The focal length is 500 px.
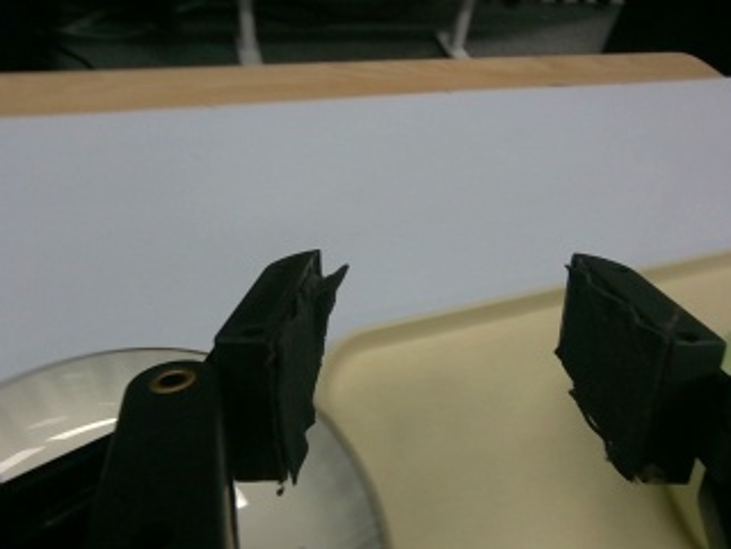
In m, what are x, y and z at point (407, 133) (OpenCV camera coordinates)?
(0.034, -0.111, 0.390)

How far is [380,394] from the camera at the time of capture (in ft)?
0.776

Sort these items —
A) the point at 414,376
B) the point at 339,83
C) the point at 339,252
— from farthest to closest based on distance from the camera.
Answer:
the point at 339,83
the point at 339,252
the point at 414,376

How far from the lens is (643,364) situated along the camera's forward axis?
0.074 m

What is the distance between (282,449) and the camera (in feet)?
0.257

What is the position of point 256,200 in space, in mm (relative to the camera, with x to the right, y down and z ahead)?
(-69, -47, 323)

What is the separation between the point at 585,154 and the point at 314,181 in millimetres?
227

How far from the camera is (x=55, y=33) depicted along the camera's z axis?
1.350 m

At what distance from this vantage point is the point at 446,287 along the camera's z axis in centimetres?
28.9

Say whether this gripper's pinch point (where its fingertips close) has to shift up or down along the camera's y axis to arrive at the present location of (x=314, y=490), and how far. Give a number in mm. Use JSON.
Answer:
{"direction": "down", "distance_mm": 77}

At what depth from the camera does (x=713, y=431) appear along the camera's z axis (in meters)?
0.070

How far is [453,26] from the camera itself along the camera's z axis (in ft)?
5.865

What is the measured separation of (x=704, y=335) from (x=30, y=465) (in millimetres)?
229

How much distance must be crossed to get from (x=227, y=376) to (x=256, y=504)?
14.7cm

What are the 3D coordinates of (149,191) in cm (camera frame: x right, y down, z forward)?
(-13.4, -5.2, 31.8)

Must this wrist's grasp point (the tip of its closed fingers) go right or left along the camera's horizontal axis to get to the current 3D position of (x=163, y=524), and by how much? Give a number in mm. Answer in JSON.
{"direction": "left", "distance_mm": 38}

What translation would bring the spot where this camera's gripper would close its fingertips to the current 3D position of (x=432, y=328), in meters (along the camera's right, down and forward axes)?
(0.018, 0.021, 0.147)

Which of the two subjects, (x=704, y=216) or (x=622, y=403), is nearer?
(x=622, y=403)

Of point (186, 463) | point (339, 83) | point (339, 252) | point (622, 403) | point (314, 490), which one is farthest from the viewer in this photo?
point (339, 83)

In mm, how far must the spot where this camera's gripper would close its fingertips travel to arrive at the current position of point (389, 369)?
139

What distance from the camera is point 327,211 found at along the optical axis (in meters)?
0.322

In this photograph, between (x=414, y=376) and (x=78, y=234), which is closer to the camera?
(x=414, y=376)

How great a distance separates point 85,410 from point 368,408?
0.384ft

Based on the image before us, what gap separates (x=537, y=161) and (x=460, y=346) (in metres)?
0.198

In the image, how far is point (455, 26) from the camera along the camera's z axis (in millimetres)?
1749

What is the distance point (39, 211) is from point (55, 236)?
24mm

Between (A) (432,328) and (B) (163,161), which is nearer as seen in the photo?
(A) (432,328)
